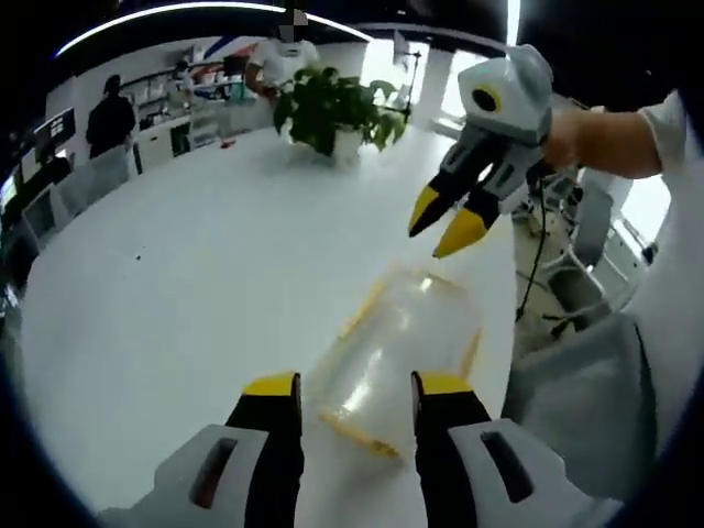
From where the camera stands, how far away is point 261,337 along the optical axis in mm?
240

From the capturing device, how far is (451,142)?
1.35 metres

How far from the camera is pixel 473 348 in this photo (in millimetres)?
262

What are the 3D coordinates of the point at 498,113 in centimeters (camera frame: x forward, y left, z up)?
(12.9, -11.0, 11.8)

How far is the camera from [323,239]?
15.00 inches

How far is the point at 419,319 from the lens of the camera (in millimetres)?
288

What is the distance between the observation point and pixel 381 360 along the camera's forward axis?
241 millimetres

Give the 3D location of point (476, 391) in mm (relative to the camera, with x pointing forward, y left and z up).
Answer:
(218, -139, -147)

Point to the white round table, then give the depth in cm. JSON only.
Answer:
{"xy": [198, 275], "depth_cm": 28.4}

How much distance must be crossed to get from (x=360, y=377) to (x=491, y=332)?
0.645 feet

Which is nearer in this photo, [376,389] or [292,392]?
[292,392]

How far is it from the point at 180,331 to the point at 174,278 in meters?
0.10

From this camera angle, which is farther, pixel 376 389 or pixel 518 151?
pixel 376 389

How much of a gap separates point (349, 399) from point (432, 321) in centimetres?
14.8

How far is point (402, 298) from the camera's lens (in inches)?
12.21

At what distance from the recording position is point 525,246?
1.92 metres

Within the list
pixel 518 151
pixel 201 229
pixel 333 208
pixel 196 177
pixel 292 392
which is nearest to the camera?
pixel 292 392

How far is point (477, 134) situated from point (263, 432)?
26.0 centimetres
